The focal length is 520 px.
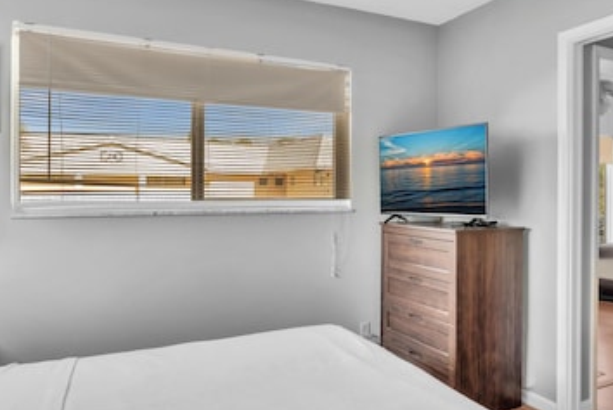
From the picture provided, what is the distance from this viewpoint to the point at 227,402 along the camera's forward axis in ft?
5.79

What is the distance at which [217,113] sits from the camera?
3401 mm

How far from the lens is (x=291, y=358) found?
7.05 ft

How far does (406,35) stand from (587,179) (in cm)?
172

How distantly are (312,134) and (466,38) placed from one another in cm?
129

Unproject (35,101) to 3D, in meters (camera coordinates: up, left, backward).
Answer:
(0.55, 1.41, -3.03)

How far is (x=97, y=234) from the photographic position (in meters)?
3.10

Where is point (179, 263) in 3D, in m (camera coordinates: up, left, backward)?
(-0.35, 0.73, -3.24)

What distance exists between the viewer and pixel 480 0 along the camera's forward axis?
332 centimetres

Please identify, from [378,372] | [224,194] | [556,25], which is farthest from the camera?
[224,194]

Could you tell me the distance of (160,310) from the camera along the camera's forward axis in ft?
10.5

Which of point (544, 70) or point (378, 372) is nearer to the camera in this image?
point (378, 372)

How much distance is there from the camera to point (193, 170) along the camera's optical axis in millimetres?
3339

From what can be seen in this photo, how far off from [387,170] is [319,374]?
1853 millimetres

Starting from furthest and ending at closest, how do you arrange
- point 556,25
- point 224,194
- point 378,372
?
1. point 224,194
2. point 556,25
3. point 378,372

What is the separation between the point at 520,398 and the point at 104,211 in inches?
107

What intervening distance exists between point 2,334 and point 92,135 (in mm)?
1129

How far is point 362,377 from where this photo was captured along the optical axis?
1.89m

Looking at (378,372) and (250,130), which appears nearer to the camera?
(378,372)

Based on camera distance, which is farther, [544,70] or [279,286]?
[279,286]

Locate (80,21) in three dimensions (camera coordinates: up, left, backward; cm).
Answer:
(100, 120, -306)

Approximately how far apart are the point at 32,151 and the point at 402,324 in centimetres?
238

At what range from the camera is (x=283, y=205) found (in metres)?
3.50
